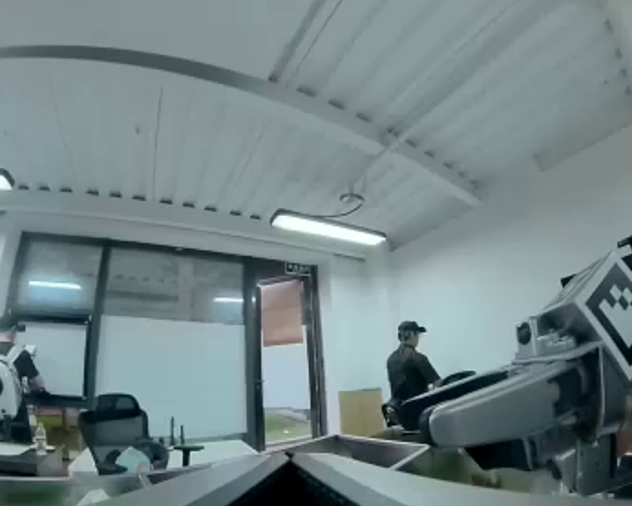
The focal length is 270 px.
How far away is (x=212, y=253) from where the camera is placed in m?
3.320

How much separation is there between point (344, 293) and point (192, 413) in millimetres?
2446

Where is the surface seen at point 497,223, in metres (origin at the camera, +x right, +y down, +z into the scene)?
(1.813, -0.356, 2.581)

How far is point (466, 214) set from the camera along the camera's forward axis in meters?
2.920

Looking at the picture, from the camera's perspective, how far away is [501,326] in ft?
7.616

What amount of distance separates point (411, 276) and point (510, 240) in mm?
1266

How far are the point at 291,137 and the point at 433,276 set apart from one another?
215.4 cm

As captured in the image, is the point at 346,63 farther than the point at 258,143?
No

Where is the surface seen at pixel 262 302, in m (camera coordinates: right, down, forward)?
(-0.675, 0.607, 3.362)

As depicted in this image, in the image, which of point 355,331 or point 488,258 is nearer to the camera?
point 488,258

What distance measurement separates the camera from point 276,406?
2.852 meters

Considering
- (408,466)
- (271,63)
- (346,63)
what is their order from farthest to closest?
(346,63) > (271,63) > (408,466)

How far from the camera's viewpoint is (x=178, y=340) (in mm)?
2646

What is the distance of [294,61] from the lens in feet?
5.465

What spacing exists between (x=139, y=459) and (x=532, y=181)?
3.655m

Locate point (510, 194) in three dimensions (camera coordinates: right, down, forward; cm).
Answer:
(190.3, -64.6, 250.1)

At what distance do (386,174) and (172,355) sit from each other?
2856mm

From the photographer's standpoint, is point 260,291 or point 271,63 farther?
point 260,291

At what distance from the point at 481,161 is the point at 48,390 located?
469.3 centimetres

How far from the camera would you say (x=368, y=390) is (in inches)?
122.59

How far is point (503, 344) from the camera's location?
2.256 metres

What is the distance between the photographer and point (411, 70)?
1736 millimetres

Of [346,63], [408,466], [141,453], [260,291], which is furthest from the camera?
[260,291]
